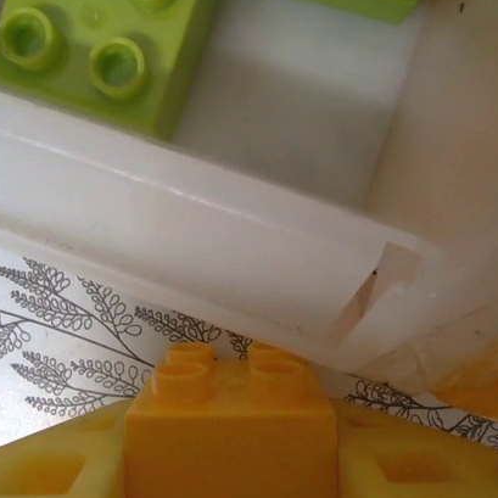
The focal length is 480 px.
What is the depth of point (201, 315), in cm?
6.8
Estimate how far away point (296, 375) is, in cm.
7.6
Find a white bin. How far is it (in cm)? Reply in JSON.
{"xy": [429, 152], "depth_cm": 7.5}
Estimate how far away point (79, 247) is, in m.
0.07
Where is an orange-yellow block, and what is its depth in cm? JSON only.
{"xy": [230, 447], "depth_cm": 7.0}
